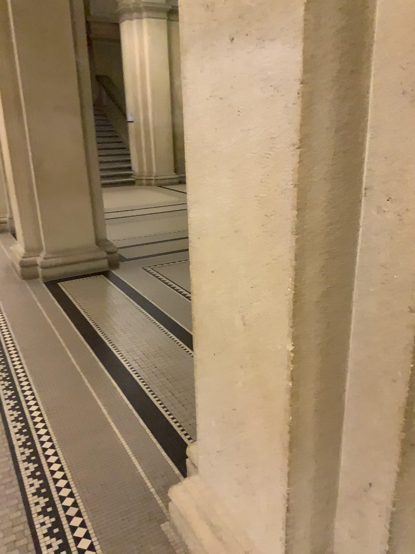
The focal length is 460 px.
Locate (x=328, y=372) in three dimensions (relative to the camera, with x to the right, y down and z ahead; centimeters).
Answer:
(31, 26, 118)

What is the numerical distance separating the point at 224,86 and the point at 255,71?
0.13 m

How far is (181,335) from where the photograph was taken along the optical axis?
3.58 m

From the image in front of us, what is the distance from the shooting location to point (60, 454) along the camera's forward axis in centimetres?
229

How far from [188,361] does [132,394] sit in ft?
1.71

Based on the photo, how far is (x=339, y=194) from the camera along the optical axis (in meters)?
1.03

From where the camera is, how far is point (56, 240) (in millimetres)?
4965

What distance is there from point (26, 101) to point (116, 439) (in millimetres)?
3466

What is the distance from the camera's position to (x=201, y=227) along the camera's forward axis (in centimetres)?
138

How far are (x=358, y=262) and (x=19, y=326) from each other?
3273 mm

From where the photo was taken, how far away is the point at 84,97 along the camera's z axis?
4680 millimetres

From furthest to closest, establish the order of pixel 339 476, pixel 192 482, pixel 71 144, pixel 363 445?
pixel 71 144
pixel 192 482
pixel 339 476
pixel 363 445

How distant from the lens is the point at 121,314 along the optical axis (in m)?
3.96

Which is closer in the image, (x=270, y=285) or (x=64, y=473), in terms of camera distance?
(x=270, y=285)

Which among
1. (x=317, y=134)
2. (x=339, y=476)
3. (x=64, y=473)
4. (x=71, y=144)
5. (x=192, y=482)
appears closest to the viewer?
(x=317, y=134)

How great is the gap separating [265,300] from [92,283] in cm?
378

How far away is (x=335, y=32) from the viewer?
0.91 meters

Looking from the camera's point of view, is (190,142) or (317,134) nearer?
(317,134)

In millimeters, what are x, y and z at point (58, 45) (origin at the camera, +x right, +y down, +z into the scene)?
(-1428, -2169, 4426)

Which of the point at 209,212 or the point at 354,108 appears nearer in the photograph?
the point at 354,108

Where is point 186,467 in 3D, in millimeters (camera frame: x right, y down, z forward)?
(-97, 924, 2164)

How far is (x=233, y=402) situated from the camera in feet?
4.54

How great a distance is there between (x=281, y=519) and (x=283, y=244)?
780 mm
